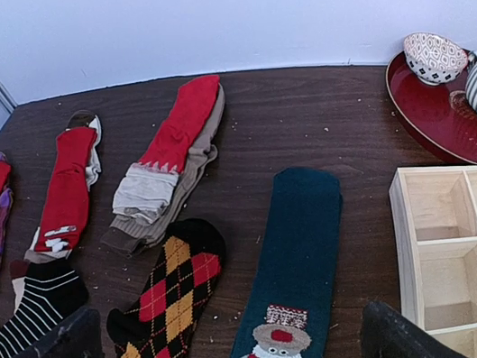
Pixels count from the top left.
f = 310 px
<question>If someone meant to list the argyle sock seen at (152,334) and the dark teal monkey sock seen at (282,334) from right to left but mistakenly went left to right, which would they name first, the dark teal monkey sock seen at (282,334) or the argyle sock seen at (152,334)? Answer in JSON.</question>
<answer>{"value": "the argyle sock"}</answer>
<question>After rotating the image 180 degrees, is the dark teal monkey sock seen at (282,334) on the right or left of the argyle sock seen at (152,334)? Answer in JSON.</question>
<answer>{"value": "left"}</answer>
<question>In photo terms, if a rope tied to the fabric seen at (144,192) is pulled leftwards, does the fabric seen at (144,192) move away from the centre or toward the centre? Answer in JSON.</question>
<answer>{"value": "away from the centre"}</answer>
